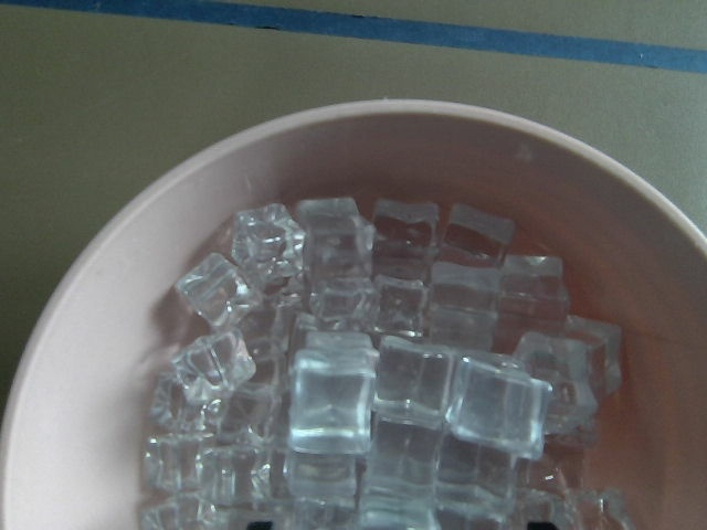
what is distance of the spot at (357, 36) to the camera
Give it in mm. 226 millimetres
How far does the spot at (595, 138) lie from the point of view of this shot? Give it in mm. 225 millimetres
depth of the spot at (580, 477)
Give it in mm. 181 millimetres
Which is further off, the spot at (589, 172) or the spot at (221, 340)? the spot at (221, 340)
